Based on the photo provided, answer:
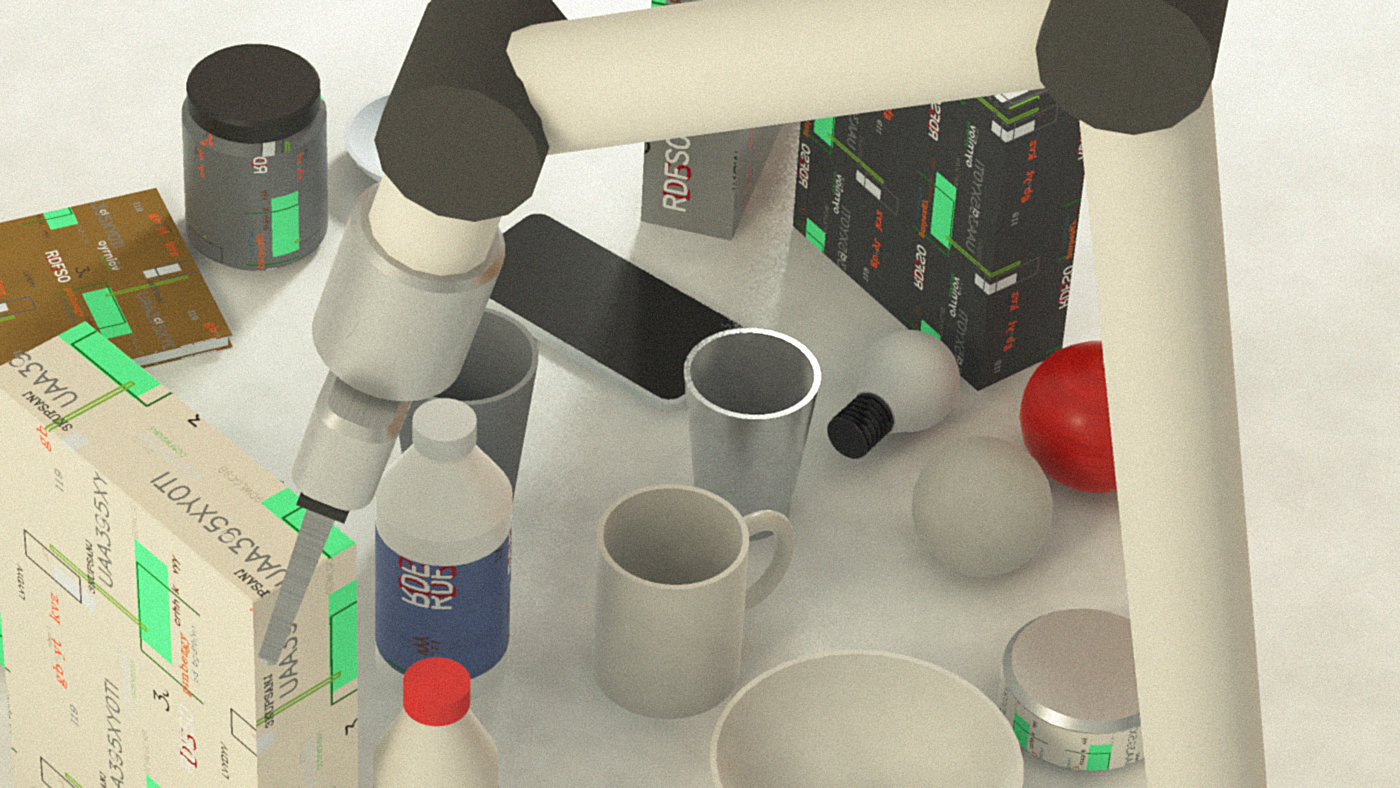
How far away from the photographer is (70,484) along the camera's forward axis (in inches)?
79.07

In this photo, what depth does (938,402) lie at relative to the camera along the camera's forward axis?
7.851 ft

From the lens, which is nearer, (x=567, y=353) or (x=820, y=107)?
(x=820, y=107)

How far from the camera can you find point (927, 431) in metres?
2.423

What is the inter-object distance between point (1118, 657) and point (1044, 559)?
0.113 m

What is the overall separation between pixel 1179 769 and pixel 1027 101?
1.899 feet

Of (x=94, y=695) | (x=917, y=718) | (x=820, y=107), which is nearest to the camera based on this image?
(x=820, y=107)

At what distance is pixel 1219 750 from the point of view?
71.69 inches

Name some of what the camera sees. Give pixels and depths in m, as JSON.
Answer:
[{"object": "cup", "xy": [750, 417], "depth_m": 2.286}, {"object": "bottle", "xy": [443, 552], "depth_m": 2.190}]

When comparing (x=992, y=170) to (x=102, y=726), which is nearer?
(x=102, y=726)

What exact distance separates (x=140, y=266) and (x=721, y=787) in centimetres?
51.1

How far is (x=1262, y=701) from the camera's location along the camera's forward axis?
2286 millimetres

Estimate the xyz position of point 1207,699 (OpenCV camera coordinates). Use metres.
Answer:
(0.198, 0.119, 1.802)

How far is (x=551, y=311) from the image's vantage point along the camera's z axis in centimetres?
246.9

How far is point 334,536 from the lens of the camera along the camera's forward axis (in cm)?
196.0

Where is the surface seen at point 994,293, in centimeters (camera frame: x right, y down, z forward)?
(15.3, -5.2, 240.5)

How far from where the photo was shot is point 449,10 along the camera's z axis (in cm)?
169.3

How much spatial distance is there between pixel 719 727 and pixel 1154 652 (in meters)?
0.433
